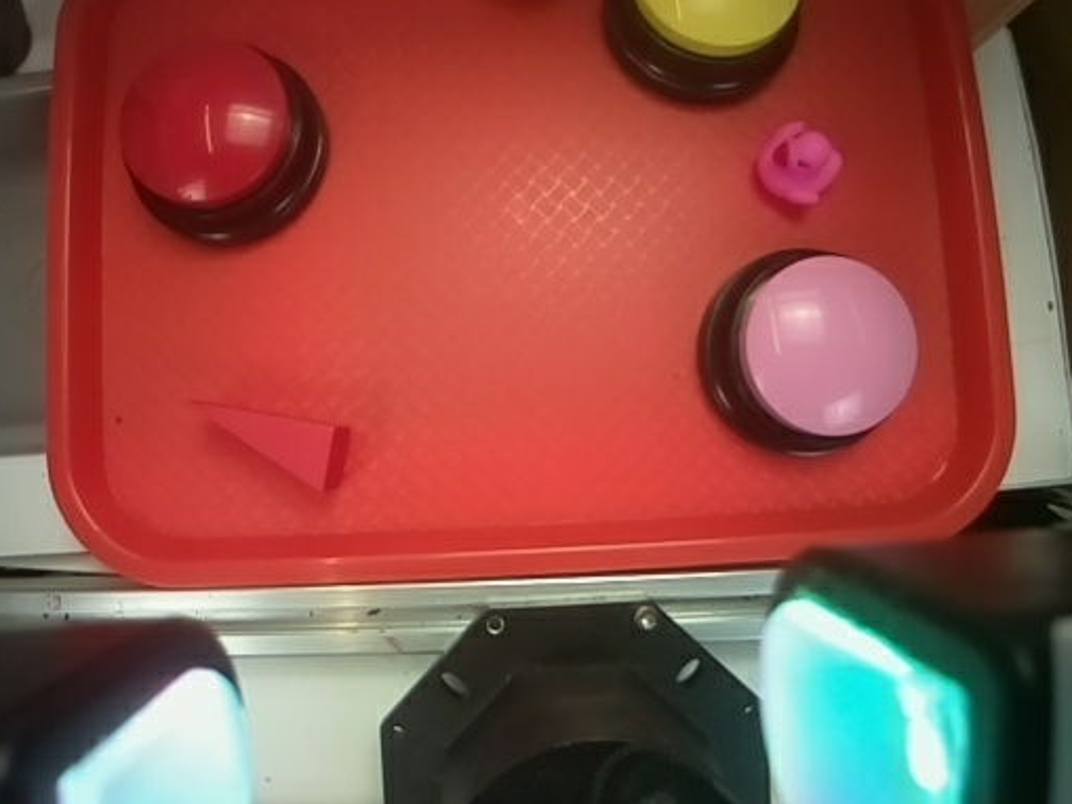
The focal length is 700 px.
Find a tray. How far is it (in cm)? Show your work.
Position in the image: (510, 253)
Edges: (50, 247), (991, 225)
Apparent size = √((991 - 50)² + (247 - 225)²) = 941 px
True size ≈ 40.5 cm
Depth = focal length · true size / apparent size = 700 · 40.5 / 941 = 30.1 cm
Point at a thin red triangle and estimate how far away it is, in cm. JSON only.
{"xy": [308, 449], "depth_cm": 26.7}
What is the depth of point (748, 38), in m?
0.274
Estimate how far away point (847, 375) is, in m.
0.263
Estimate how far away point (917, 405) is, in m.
0.296
